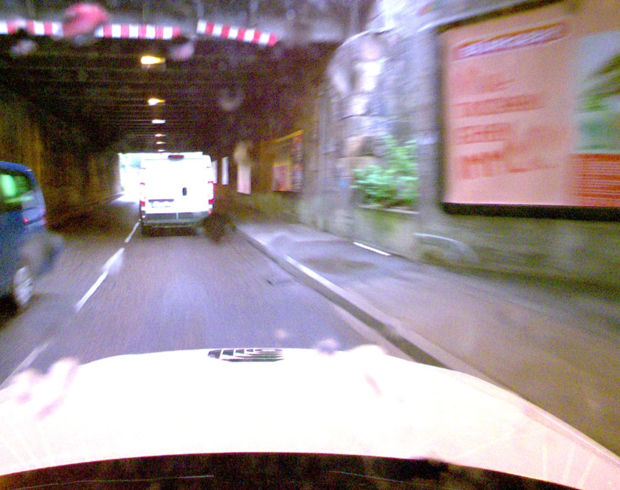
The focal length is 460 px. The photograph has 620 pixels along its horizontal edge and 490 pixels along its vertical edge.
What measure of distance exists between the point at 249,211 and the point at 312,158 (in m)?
6.98

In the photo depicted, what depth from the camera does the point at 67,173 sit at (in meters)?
20.3

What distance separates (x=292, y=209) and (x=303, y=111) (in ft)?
10.2

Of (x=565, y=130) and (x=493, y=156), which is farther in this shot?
(x=493, y=156)

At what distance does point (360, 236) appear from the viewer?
9.66 metres

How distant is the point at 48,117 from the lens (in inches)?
674

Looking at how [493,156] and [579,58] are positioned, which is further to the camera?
[493,156]

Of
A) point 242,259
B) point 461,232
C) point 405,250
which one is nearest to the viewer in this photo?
point 461,232

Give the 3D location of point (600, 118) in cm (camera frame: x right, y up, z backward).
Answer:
(342, 154, -594)

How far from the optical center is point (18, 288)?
501 cm

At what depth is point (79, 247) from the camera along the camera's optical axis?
1050cm

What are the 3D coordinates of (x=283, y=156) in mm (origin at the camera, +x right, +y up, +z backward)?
(-945, 2938, -15195)

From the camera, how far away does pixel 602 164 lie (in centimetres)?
601

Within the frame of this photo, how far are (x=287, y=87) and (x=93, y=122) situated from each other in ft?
40.0

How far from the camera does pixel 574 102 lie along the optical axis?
608 cm

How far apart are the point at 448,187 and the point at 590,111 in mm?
1949

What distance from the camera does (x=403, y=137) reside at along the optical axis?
10.3 metres

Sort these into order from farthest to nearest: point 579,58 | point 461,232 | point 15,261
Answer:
1. point 461,232
2. point 579,58
3. point 15,261

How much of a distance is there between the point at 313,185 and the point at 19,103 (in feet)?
32.7

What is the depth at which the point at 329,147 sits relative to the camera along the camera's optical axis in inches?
439

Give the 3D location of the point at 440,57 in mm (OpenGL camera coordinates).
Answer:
(1888, 2751, -6820)

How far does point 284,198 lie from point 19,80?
910 centimetres

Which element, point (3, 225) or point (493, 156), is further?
point (493, 156)
